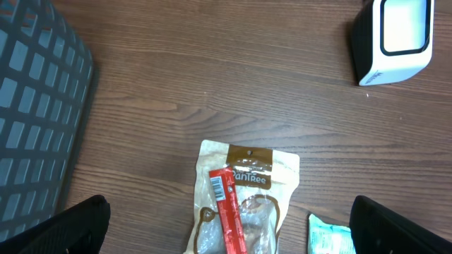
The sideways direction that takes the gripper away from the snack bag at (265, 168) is left.
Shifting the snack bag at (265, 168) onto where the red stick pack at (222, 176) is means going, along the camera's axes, 6.5 centimeters left, 0.9 centimeters down and 1.6 centimeters back.
